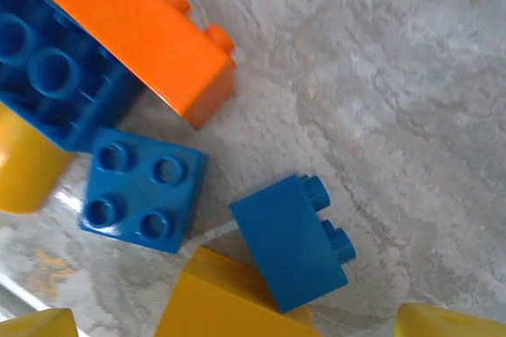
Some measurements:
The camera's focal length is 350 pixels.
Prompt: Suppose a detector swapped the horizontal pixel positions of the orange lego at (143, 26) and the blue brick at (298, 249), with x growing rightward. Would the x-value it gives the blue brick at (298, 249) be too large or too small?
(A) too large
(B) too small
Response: B

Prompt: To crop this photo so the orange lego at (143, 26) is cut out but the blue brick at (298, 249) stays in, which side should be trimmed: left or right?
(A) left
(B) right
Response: A

